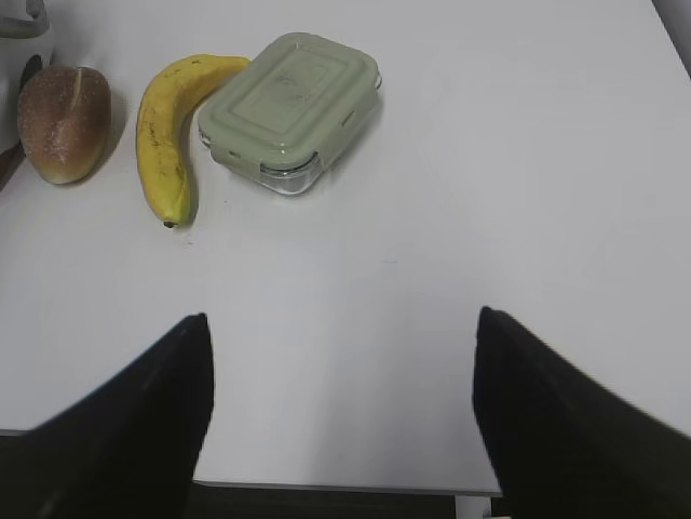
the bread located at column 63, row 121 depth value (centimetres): 41.3
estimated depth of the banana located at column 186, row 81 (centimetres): 46.6
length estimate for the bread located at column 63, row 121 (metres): 0.095
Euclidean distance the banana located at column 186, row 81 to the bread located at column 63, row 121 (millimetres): 106
